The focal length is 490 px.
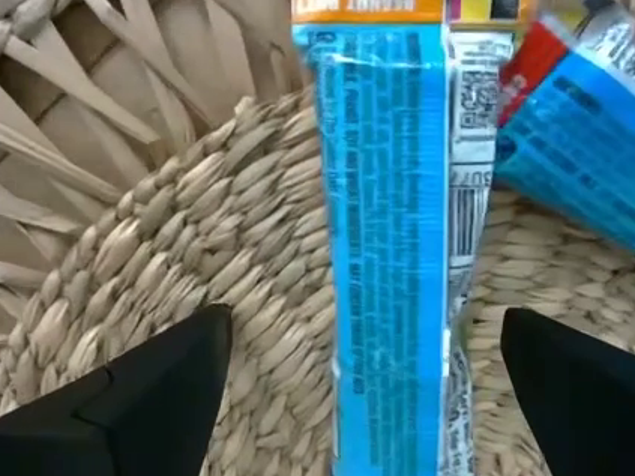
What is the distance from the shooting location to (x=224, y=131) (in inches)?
4.09

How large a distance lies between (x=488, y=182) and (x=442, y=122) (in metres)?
0.017

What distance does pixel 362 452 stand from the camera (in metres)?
0.121

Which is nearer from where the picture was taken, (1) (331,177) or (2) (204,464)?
(1) (331,177)

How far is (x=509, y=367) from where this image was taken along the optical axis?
0.334 ft

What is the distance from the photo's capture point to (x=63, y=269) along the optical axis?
10.7 cm

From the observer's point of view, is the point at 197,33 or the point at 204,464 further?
the point at 204,464

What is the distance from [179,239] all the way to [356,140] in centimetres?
4.6

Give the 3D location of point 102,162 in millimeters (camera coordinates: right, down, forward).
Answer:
(-45, -16, 103)

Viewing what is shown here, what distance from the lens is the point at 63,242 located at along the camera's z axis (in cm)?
10.7

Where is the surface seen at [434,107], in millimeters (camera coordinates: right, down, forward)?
(22, -24, 91)

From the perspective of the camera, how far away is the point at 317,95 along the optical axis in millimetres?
95

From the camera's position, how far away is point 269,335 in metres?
0.120

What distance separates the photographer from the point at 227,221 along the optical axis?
10.9 centimetres

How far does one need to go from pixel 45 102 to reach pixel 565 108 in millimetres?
106

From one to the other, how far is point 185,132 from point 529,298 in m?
0.097
